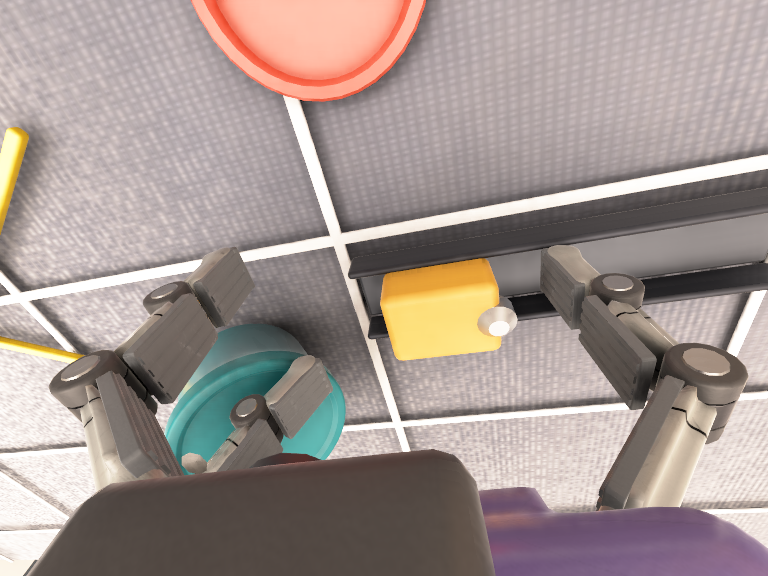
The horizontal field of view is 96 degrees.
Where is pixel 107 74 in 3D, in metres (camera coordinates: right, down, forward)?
(-0.114, -0.088, 0.142)

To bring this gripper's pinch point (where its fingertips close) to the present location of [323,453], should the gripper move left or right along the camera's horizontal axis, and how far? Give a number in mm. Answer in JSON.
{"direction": "left", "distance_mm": 39}

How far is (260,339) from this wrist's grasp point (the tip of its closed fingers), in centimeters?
8.0

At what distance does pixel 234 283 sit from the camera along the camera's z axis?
0.459ft

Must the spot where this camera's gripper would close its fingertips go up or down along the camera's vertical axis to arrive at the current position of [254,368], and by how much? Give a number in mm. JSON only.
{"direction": "down", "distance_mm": 32}

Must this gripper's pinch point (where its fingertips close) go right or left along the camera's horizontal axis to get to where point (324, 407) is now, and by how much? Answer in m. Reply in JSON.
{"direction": "left", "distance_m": 0.037}

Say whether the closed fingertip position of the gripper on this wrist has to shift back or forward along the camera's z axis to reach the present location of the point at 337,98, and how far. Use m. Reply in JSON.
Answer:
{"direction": "back", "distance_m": 0.023}

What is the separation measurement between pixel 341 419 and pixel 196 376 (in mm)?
76

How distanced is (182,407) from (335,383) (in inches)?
2.66

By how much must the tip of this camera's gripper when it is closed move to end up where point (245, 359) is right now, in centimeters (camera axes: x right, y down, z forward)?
(-6.8, 2.8, 0.0)

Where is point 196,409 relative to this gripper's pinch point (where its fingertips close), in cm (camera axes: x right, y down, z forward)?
(-8.5, 4.8, -0.9)

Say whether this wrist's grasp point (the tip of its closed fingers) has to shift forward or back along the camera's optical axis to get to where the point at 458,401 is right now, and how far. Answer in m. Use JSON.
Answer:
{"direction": "forward", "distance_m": 0.086}

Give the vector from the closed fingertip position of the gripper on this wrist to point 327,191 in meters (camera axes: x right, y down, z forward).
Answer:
(-0.032, -0.048, 0.003)

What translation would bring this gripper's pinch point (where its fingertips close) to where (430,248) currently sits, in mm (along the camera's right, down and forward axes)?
(15, -22, 7)

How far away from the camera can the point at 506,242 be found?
150 millimetres

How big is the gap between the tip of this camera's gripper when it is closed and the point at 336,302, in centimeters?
5.7

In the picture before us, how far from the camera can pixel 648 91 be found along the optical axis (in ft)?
0.435

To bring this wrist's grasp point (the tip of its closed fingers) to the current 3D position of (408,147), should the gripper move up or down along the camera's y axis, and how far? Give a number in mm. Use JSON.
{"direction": "up", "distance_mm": 65}

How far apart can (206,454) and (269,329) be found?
6.8cm

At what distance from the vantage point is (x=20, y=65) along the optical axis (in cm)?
14.2
